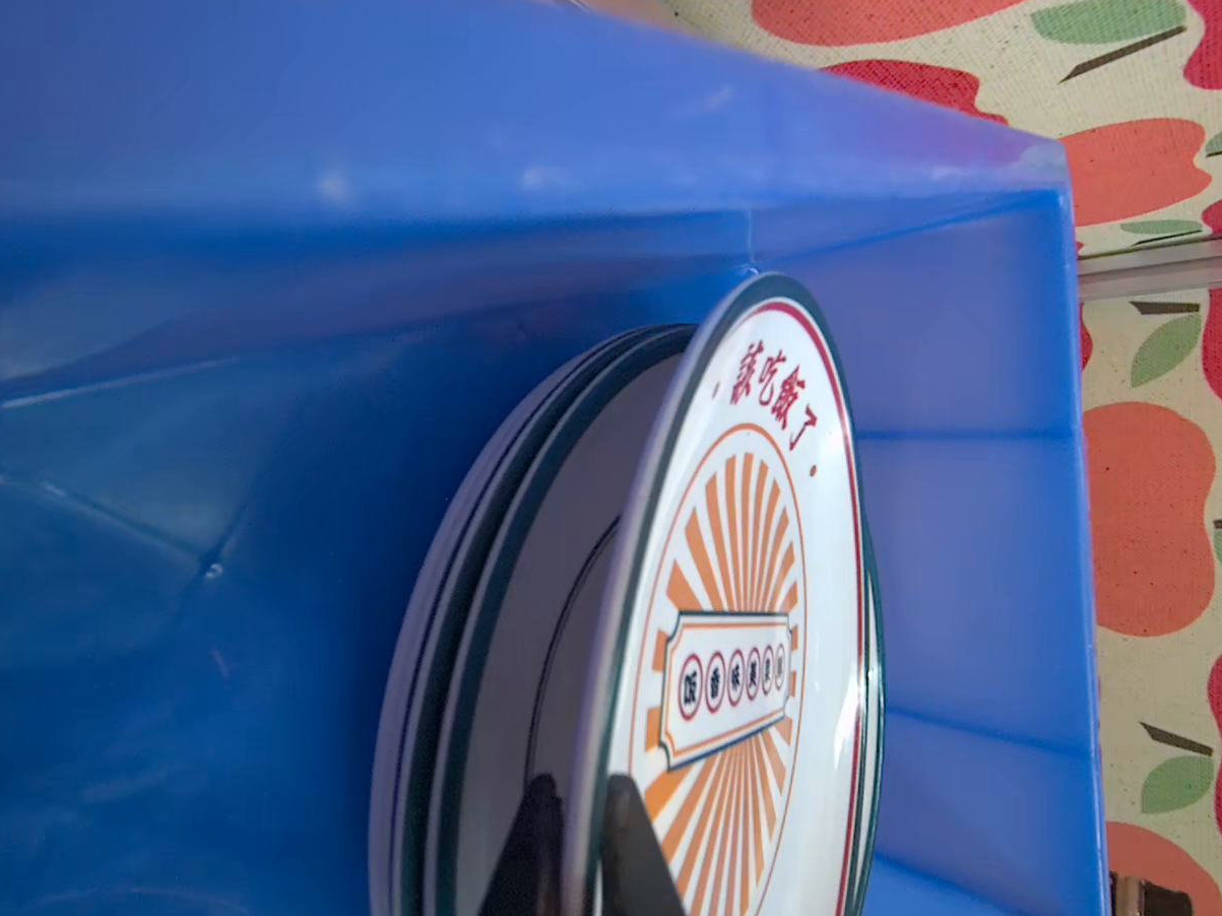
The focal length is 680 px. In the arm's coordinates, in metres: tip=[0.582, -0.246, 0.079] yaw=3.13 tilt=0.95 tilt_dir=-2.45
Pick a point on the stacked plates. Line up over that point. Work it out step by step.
Stacked plates: at (446, 664)
Where the gripper would land: (369, 719)
Error right in the picture ≈ -0.011 m (measured parallel to the ground, though from here the point appears right of the landing spot)
Error up in the picture ≈ 0.018 m
Picture right, in the arm's axes = (cos(yaw), sin(yaw)) = (cos(3.13), sin(3.13)) = (-1.000, 0.012)
Picture up, in the arm's axes = (-sin(yaw), cos(yaw)) = (-0.012, -1.000)
Move = error right · picture right + error up · picture up = -0.011 · (-1.000, 0.012) + 0.018 · (-0.012, -1.000) = (0.011, -0.018) m
Goal = tip + move = (0.582, -0.246) + (0.011, -0.018) = (0.593, -0.264) m
Distance to move = √(0.011² + (-0.018)²) = 0.021 m
Lined up to begin with (within 0.02 m)? 0.021 ≥ 0.02, so no
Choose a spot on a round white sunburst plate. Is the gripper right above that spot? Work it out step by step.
Round white sunburst plate: at (741, 624)
Where the gripper would land: (369, 719)
Error right in the picture ≈ 0.080 m
Error up in the picture ≈ 0.010 m
Picture right, in the arm's axes = (cos(yaw), sin(yaw)) = (cos(3.13), sin(3.13)) = (-1.000, 0.012)
Picture up, in the arm's axes = (-sin(yaw), cos(yaw)) = (-0.012, -1.000)
Move = error right · picture right + error up · picture up = 0.080 · (-1.000, 0.012) + 0.010 · (-0.012, -1.000) = (-0.080, -0.009) m
Goal = tip + move = (0.582, -0.246) + (-0.080, -0.009) = (0.502, -0.255) m
Distance to move = √((-0.080)² + (-0.009)²) = 0.081 m
Lined up (within 0.02 m)? 0.081 ≥ 0.02, so no
